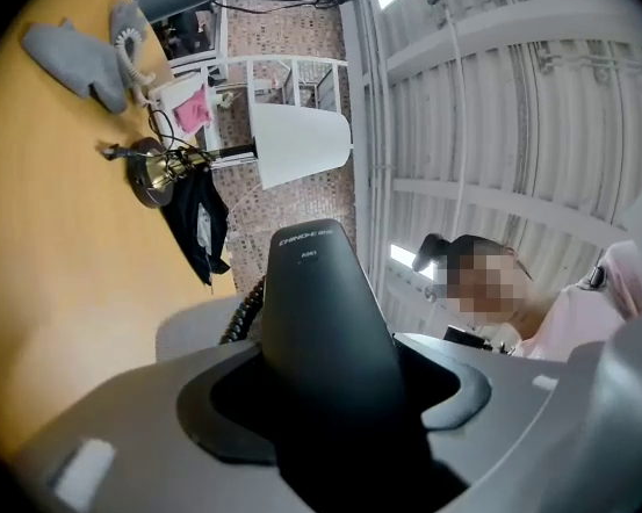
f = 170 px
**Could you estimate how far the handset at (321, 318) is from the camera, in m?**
0.093 metres

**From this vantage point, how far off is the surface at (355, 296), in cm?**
9.8 centimetres

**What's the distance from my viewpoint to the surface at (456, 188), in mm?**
1396 millimetres

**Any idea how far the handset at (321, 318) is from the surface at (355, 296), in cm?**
2.3 centimetres

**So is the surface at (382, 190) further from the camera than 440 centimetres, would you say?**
No

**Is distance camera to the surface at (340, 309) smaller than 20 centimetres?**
Yes

